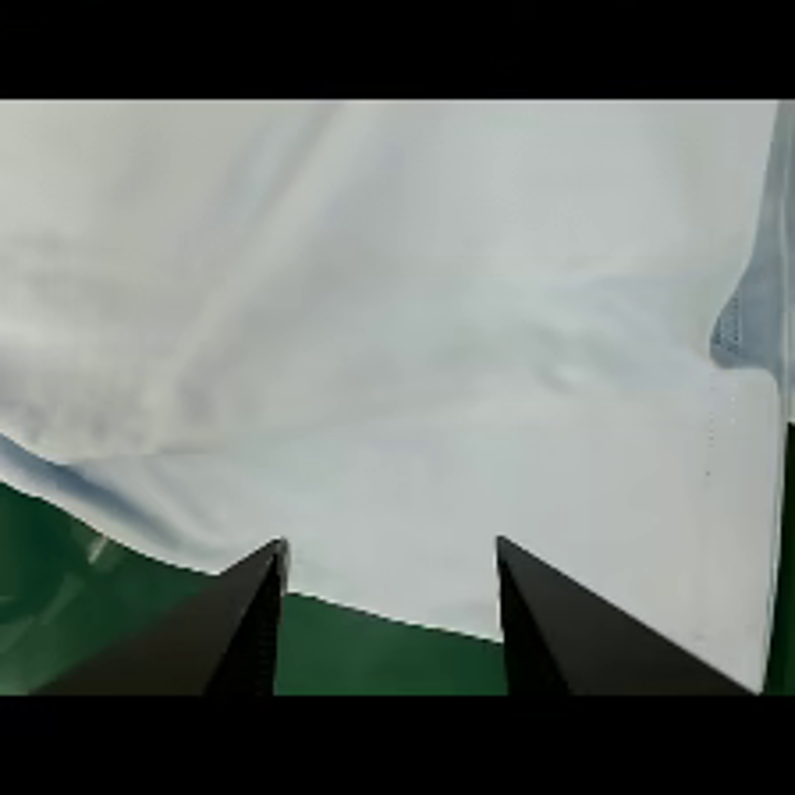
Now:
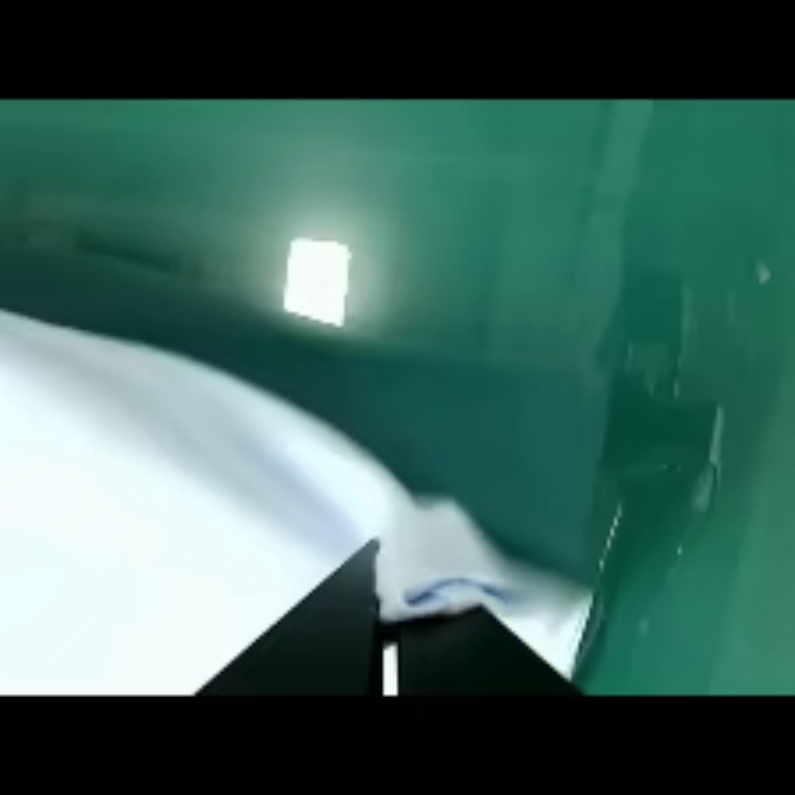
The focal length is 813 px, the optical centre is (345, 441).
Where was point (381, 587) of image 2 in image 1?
moved
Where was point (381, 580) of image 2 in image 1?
moved
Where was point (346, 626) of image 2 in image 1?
on the gripper
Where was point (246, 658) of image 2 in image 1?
on the gripper
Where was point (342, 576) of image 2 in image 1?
on the gripper
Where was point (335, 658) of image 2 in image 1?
on the gripper
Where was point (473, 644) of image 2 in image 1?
on the gripper
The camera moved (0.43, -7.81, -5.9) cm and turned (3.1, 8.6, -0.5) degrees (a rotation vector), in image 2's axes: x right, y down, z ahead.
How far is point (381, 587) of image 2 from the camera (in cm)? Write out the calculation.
Same point in image 1: it moved, so can't triangulate
Depth: about 14.6 cm
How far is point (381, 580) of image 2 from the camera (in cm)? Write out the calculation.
Same point in image 1: it moved, so can't triangulate
Depth: about 14.6 cm
